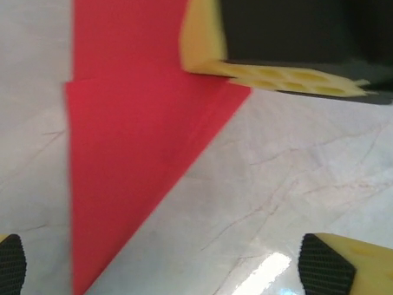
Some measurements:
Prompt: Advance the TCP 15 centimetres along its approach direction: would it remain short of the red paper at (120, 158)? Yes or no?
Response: No.

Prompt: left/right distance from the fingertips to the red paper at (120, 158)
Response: 1.8 centimetres left.

